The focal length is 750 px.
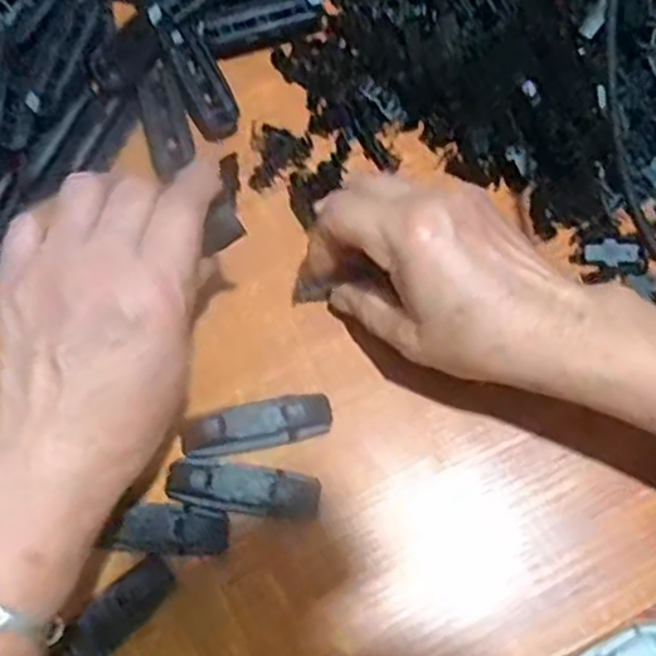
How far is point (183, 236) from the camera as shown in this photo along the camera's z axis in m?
0.296

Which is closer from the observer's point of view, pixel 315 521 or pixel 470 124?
pixel 315 521

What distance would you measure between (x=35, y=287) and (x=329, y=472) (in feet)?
0.536

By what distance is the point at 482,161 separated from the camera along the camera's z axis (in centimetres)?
40.6

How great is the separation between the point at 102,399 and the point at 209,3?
0.886ft

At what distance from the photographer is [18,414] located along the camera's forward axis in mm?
279

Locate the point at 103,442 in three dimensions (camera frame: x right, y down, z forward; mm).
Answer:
(-82, 42, 273)

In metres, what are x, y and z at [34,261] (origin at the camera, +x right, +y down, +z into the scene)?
(-0.116, -0.026, 0.293)

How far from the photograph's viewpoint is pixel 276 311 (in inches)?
15.40

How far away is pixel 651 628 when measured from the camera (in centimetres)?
42.3

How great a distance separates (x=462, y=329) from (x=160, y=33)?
0.257 metres

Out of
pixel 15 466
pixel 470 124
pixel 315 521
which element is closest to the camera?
pixel 15 466

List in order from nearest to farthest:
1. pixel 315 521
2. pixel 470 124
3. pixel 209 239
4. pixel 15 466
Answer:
1. pixel 15 466
2. pixel 209 239
3. pixel 315 521
4. pixel 470 124

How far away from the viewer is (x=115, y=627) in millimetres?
339

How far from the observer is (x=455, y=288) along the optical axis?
0.309 m

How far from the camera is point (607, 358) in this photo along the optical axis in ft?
0.995

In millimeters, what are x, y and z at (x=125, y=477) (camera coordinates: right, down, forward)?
(-76, 56, 280)

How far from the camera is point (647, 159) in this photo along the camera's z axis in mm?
393

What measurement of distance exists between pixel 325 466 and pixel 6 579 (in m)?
0.160

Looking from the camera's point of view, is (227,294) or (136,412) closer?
(136,412)

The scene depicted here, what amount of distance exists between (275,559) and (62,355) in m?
0.146

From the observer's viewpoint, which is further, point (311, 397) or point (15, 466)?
point (311, 397)

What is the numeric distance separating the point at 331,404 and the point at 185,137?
16.9 cm
